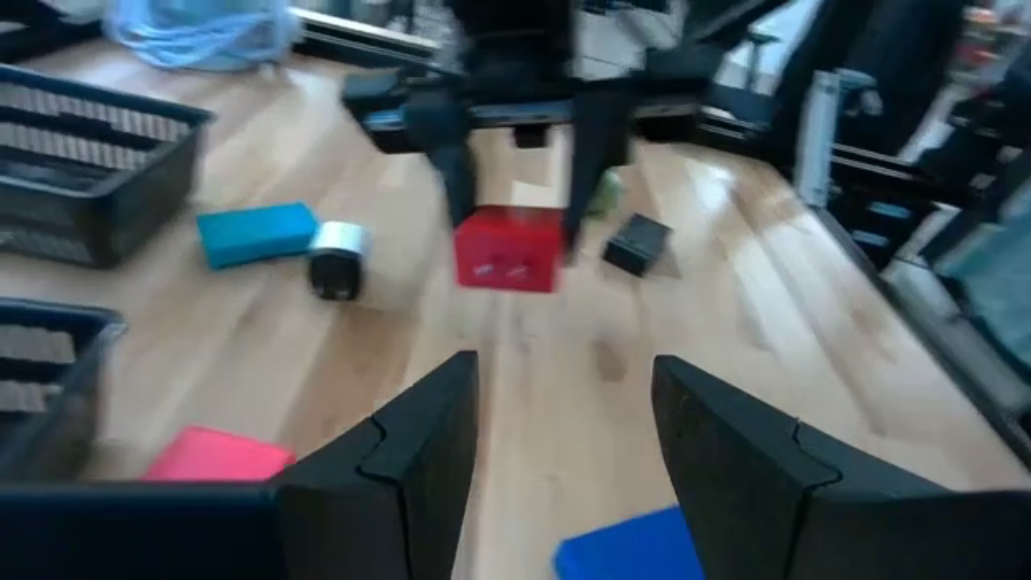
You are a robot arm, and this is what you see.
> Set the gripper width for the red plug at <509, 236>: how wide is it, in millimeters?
Close to 44 millimeters.
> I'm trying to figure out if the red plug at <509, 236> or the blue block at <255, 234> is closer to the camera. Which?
Going with the red plug.
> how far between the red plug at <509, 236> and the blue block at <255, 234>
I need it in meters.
Around 0.167 meters, point to point.
